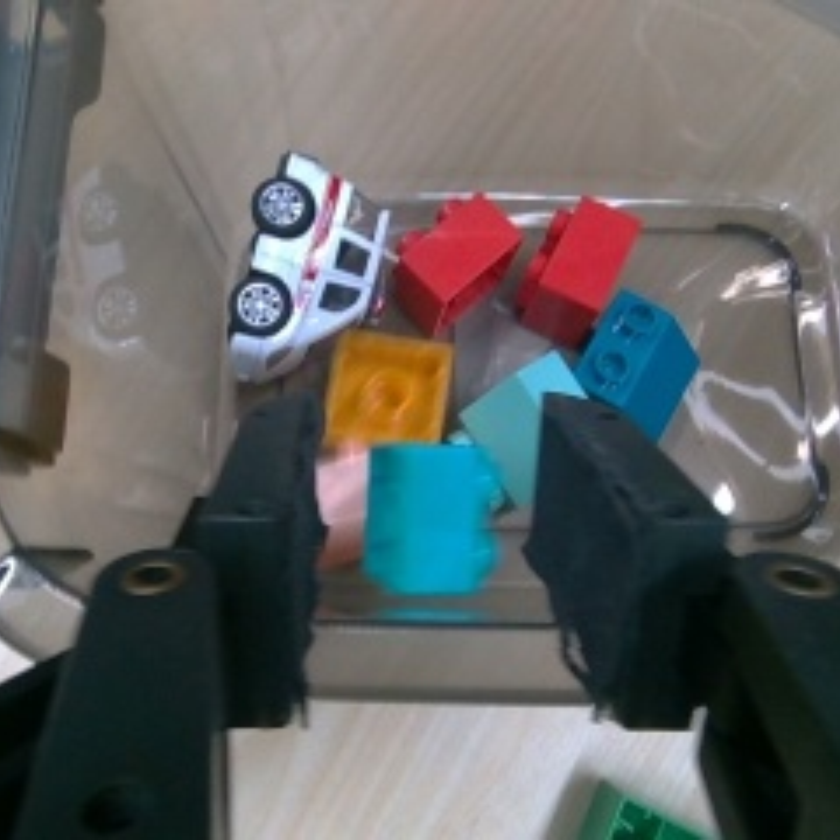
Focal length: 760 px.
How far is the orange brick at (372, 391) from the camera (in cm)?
20.6
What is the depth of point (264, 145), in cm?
26.6
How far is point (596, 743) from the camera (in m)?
0.218
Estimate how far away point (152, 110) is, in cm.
18.0
